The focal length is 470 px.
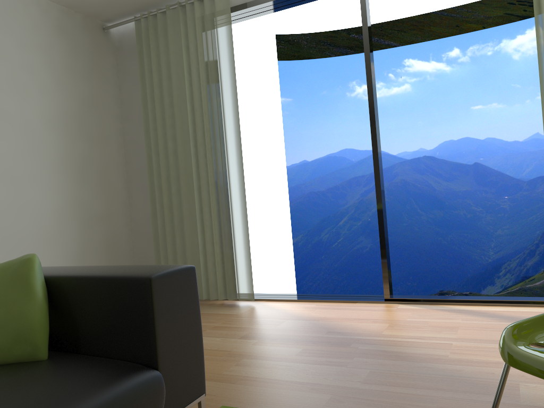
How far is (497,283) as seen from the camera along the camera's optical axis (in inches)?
346

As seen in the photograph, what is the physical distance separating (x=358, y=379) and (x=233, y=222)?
6.60 feet

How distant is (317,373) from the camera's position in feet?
7.24

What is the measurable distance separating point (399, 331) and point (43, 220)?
279cm

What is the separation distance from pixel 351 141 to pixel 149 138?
6.05 meters

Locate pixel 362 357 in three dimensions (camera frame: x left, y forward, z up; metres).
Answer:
(-0.45, 2.38, -0.77)

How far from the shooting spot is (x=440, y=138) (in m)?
9.13

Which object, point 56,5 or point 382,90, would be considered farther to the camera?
point 382,90

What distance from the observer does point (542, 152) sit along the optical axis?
27.3 feet

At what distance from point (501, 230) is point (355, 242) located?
2.72 m

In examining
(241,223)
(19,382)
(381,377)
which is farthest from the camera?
(241,223)

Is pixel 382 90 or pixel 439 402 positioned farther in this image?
pixel 382 90

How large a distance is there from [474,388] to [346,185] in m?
7.89

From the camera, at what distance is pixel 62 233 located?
12.7ft

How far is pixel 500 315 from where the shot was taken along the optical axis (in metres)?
2.93

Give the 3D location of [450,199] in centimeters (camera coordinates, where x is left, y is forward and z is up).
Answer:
(-345, 909, 9)

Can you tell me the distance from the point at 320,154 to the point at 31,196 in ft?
22.2

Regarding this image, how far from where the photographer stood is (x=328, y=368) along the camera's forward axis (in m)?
2.26

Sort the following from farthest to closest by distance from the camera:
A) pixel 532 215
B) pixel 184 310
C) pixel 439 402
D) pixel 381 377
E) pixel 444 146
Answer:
pixel 444 146, pixel 532 215, pixel 381 377, pixel 439 402, pixel 184 310

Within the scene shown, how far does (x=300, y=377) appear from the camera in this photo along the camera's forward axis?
2175 millimetres

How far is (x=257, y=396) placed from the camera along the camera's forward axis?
2000 millimetres

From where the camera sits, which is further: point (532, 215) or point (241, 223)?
point (532, 215)

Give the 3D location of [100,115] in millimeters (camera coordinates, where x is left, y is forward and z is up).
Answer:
(1572, 4324, 812)
